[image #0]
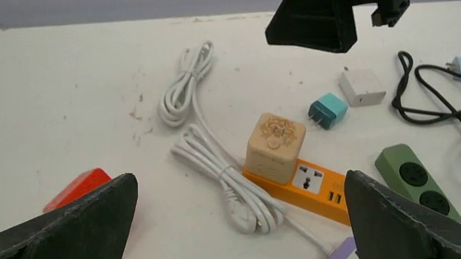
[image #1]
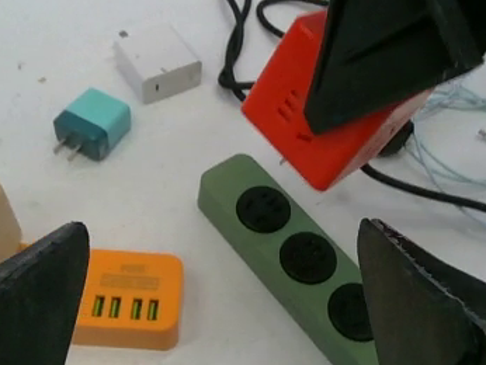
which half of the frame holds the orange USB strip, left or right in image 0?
right

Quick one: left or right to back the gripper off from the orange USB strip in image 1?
right

